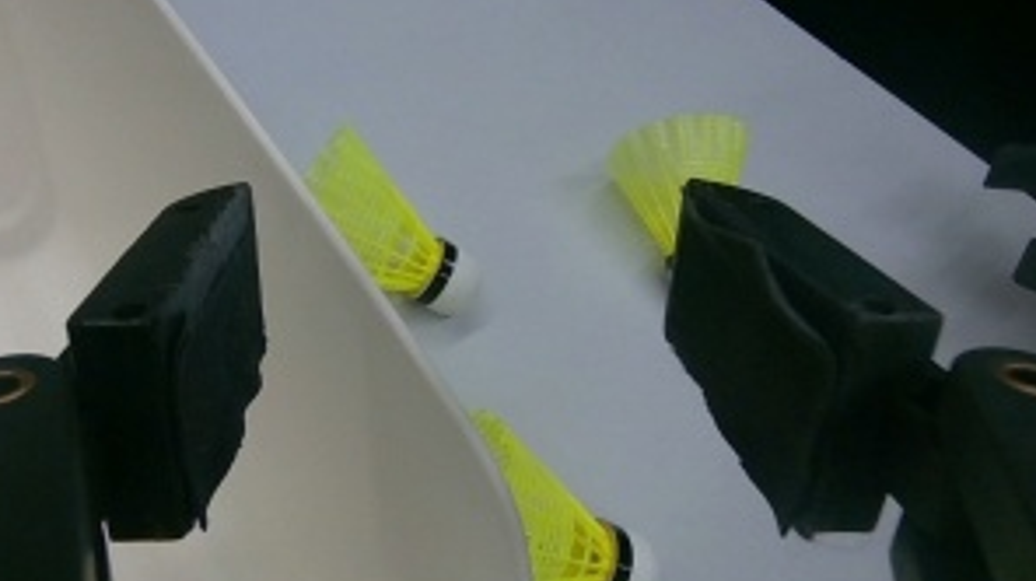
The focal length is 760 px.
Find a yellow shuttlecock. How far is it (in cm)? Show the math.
Location: (680, 148)
Edges: (635, 205), (744, 129)
Apparent span = √((744 - 635)² + (205 - 129)²) = 133 px
Real span ≈ 5.8 cm
Distance = focal length × real span / apparent span = 760 × 5.8 / 133 = 33.1 cm
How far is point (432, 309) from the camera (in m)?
0.297
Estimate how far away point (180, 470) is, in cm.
7.8
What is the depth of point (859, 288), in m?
0.078
